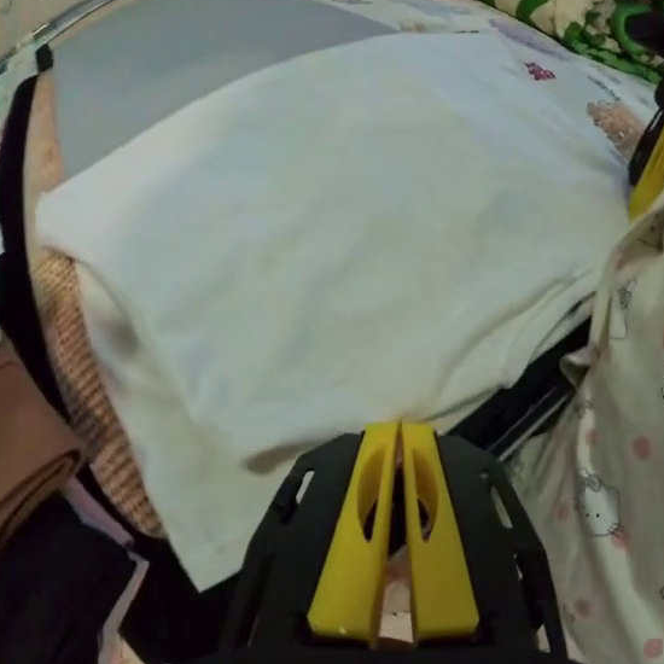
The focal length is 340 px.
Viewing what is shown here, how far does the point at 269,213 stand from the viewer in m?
0.301

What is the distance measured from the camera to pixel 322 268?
0.909 ft

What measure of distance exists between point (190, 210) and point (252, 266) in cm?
10.5

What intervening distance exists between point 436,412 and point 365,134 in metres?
0.287

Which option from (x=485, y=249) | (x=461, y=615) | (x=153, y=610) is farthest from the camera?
(x=485, y=249)

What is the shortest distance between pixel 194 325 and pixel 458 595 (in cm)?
26.9

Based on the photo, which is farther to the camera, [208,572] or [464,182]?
[464,182]

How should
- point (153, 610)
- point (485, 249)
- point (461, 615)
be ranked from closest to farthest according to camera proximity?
point (461, 615)
point (153, 610)
point (485, 249)

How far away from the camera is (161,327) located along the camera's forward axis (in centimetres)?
27.7

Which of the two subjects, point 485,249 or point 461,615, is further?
point 485,249

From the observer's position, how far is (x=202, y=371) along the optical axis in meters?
0.260

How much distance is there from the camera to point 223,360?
26.2cm

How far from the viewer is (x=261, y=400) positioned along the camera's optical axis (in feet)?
0.816

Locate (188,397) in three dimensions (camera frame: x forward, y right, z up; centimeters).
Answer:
(25.3, -11.2, -4.6)

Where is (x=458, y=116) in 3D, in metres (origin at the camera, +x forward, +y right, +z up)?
(0.349, 0.131, 0.261)

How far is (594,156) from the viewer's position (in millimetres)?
383

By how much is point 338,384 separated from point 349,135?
25.7 centimetres

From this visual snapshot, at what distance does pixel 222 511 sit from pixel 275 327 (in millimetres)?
143

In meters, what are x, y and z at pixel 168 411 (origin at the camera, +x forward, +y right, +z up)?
(0.252, -0.131, -0.055)

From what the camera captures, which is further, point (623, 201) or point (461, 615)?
point (623, 201)

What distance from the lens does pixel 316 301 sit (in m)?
0.270

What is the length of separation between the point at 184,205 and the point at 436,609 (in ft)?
1.220

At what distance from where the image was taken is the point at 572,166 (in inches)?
14.19
